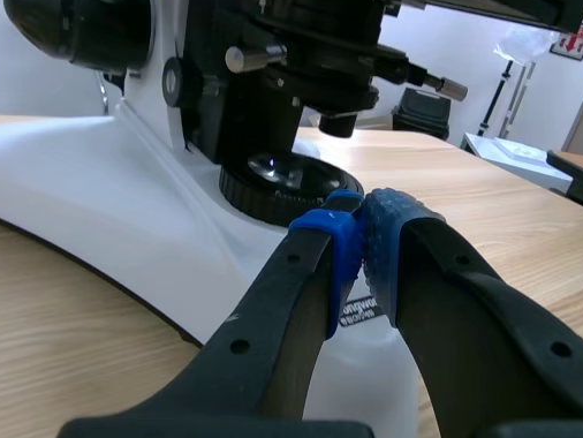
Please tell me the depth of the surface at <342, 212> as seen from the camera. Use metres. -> Approximately 0.118 metres.
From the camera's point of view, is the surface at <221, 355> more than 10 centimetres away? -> No.
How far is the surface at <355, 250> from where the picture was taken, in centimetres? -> It's 12.0 centimetres away.
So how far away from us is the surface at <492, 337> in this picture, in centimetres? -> Roughly 7.3 centimetres.
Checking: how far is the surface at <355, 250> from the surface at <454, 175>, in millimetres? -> My estimate is 500 millimetres.
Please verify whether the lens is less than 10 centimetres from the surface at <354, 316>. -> No.
